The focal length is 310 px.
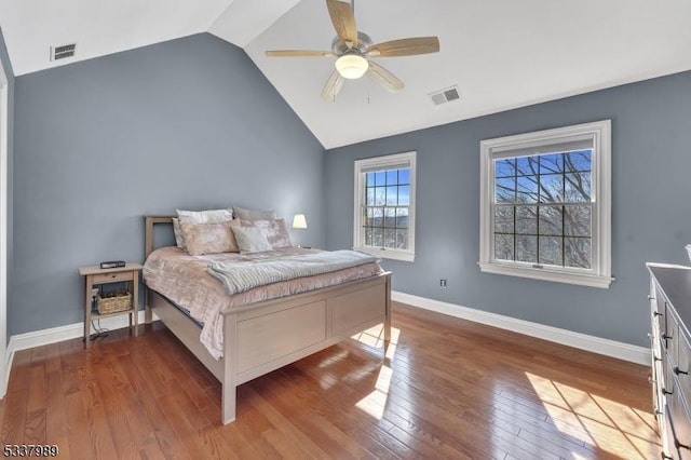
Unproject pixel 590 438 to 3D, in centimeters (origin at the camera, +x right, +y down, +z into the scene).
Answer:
(139, 119, 176)

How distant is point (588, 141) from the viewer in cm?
294

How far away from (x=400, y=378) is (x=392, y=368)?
0.15 meters

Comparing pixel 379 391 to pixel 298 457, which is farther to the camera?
pixel 379 391

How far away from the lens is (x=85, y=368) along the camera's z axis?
2.49m

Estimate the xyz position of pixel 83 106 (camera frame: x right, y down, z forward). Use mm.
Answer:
(-2620, -1237, 3092)

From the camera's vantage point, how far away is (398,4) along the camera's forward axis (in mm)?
2799

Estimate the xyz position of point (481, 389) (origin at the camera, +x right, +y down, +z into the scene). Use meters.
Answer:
(0.99, 1.16, 2.25)

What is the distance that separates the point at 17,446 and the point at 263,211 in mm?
3279

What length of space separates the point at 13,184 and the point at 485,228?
465 centimetres

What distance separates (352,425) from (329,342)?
0.74 m

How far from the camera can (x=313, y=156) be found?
5379 millimetres

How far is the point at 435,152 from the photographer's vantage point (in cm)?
406

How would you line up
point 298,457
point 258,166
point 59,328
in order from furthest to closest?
1. point 258,166
2. point 59,328
3. point 298,457

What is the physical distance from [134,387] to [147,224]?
73.2 inches

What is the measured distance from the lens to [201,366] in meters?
2.54

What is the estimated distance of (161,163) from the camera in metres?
3.63

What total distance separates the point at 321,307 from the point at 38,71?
3386 millimetres

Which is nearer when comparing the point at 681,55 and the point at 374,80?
the point at 681,55

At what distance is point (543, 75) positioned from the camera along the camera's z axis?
9.53 ft

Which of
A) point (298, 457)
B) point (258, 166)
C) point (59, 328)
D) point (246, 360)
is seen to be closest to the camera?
point (298, 457)

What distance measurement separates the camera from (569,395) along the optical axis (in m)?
2.18

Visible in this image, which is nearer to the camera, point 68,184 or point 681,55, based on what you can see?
point 681,55
